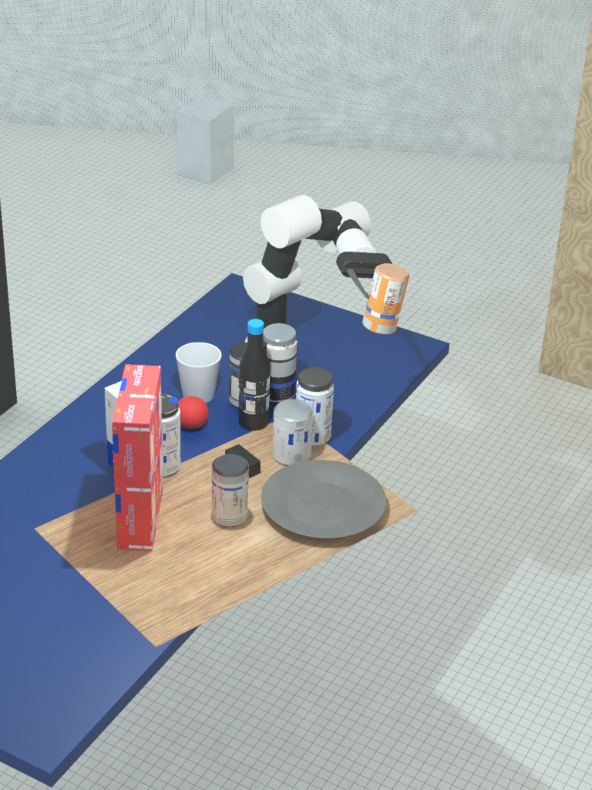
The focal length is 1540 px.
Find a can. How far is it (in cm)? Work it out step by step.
Location: (385, 298)
Opposite edges: (377, 333), (394, 264)
Apparent size = sqrt((394 - 377)^2 + (333 - 264)^2) = 71 px
Actual size ≈ 13.4 cm
Distance = focal length * actual size / apparent size = 1540 * 13.4 / 71 = 290.6 cm
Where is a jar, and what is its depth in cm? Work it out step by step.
Location: (318, 400)
Opposite edges: (314, 367), (314, 445)
Apparent size = 445 - 367 = 78 px
Actual size ≈ 15.4 cm
Distance = focal length * actual size / apparent size = 1540 * 15.4 / 78 = 304.1 cm
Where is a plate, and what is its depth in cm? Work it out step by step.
Location: (323, 498)
Opposite edges: (261, 499), (385, 499)
Apparent size = 385 - 261 = 124 px
Actual size ≈ 22.9 cm
Distance = focal length * actual size / apparent size = 1540 * 22.9 / 124 = 284.4 cm
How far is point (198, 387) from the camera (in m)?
3.067
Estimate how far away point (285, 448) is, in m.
2.911
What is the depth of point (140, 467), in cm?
261.3
